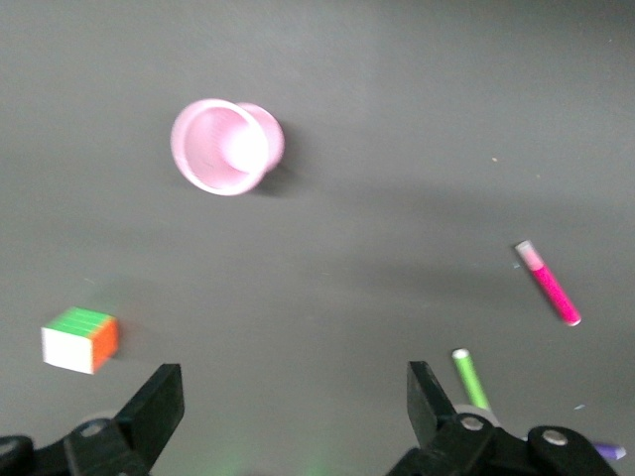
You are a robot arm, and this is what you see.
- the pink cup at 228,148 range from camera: 46 cm
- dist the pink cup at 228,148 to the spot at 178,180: 9 cm
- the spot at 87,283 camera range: 55 cm
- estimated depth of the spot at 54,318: 58 cm
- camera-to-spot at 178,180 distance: 49 cm
